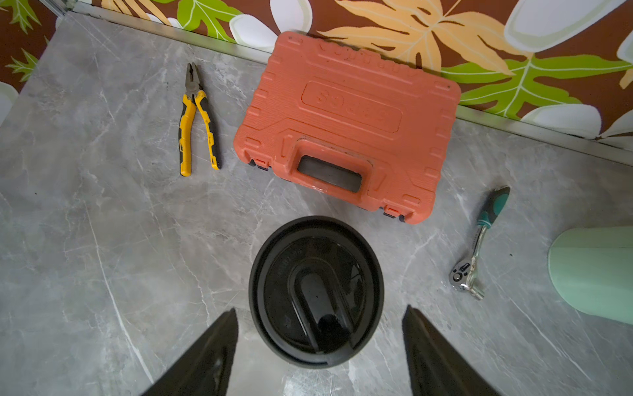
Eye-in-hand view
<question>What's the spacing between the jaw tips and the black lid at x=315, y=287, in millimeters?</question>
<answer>38</answer>
